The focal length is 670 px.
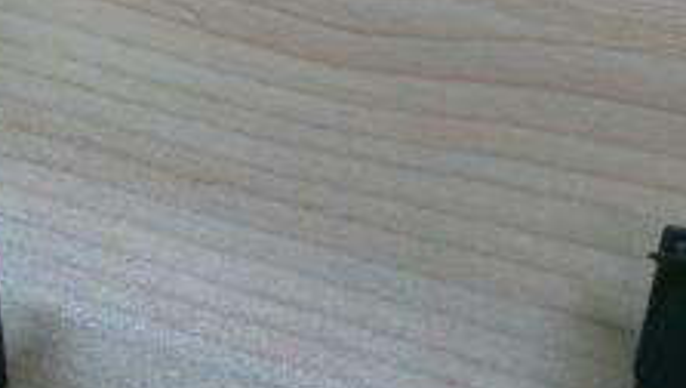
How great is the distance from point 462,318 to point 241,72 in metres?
0.057

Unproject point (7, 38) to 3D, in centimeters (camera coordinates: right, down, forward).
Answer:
(-6.2, -2.9, 11.8)

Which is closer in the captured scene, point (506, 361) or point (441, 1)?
point (506, 361)

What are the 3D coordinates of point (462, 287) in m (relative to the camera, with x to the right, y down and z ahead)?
(0.018, 0.014, 0.105)

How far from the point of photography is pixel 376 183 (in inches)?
4.41

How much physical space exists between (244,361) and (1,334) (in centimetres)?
3.4

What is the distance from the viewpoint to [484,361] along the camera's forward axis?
10.0cm

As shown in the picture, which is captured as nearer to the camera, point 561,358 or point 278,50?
point 561,358

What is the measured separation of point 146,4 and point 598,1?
8.7cm

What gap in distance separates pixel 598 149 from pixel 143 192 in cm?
7.7

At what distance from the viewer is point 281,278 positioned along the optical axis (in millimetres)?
103

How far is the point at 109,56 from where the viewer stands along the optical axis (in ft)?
0.389

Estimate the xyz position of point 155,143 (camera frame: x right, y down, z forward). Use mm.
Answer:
(-32, -9, 111)

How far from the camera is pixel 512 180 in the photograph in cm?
11.5

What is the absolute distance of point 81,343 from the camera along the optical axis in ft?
0.310

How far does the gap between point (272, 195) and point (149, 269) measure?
2.3 centimetres

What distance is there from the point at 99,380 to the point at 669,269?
0.075m

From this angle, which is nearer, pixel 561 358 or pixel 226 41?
pixel 561 358

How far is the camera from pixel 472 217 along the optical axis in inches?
4.38

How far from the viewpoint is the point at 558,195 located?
0.376 feet

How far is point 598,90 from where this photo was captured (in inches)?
4.94
